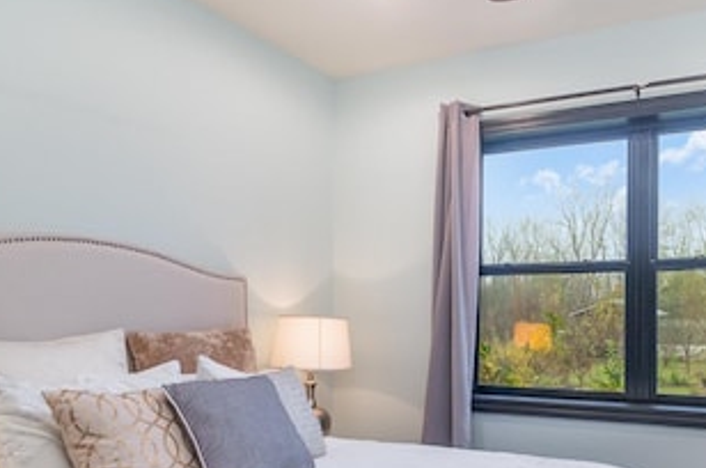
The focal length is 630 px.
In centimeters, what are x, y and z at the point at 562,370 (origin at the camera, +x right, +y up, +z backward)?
(115, -75, -322)

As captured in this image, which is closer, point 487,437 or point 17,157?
point 17,157

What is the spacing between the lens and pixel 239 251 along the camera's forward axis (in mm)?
3455

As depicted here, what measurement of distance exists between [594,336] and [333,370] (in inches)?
58.6

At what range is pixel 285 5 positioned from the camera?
334cm

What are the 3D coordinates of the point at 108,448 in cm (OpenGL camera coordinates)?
(-66, -61, -184)

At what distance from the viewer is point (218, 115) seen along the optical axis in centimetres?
343

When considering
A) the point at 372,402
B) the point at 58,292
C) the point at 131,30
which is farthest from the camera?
the point at 372,402

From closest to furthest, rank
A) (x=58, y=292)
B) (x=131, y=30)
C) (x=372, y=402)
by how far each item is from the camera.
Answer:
(x=58, y=292), (x=131, y=30), (x=372, y=402)

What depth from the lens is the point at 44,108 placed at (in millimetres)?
2763

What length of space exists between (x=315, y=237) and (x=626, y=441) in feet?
7.08

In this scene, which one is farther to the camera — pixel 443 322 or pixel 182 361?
pixel 443 322

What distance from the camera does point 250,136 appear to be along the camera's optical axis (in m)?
3.59

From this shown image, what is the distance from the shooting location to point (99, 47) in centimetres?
297

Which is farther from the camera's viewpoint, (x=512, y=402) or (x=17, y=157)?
(x=512, y=402)

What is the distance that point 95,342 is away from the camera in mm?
2475

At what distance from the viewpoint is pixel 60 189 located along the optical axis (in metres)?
2.77

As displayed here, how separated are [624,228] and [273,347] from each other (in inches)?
77.9

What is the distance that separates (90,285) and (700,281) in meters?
2.72

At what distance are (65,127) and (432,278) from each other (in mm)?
1864

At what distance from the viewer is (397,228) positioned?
3820mm

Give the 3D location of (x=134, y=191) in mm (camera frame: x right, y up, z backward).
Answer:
(-899, 153, -3011)

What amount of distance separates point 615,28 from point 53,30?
8.20 ft
